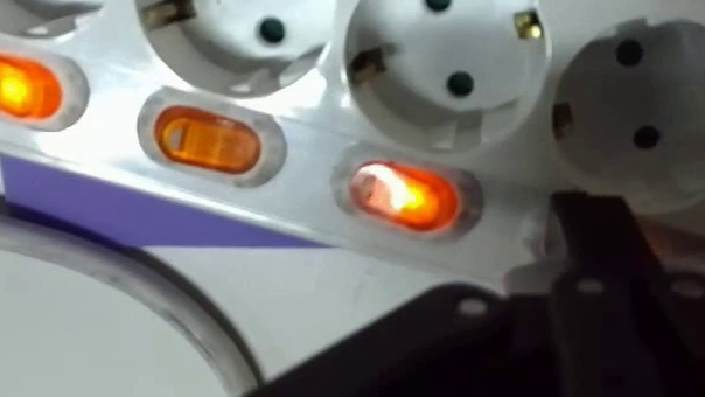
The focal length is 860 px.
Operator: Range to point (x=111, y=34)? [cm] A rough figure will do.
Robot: 17
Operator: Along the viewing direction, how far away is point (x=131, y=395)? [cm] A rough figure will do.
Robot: 25
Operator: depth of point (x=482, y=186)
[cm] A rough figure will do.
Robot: 17
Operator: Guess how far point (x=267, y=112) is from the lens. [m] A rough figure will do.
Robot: 0.17
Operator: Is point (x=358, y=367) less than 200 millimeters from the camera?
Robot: yep
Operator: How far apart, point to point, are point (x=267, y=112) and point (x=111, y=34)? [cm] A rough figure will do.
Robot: 3
